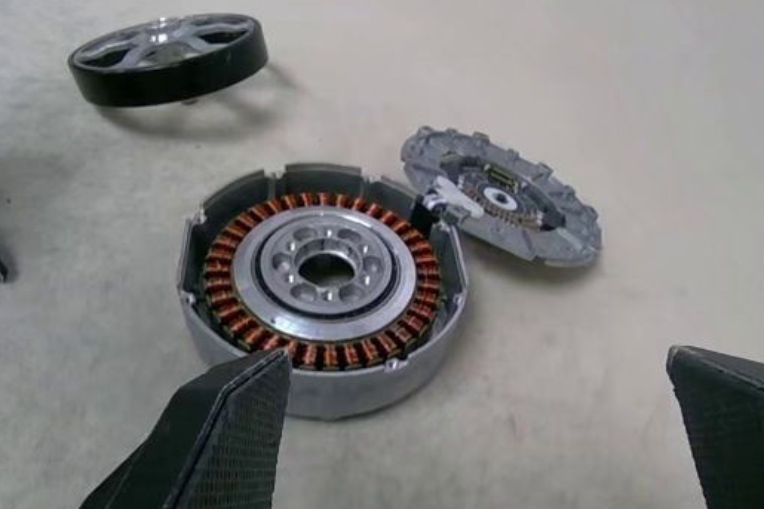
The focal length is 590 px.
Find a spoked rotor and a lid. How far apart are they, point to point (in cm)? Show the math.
Spoked rotor: at (169, 57), depth ≈ 22.7 cm
Lid: at (500, 211), depth ≈ 22.7 cm
Difference across the image ≈ 14.3 cm
Depth difference = 22.7 - 22.7 = 0.0 cm
Distance = sqrt(difference across the image^2 + depth difference^2) = sqrt(14.3^2 + 0.0^2) = 14.3 cm
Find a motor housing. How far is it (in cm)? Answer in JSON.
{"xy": [324, 290], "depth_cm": 17.6}
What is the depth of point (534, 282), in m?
0.229
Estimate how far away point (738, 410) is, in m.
0.080
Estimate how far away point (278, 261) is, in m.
0.185
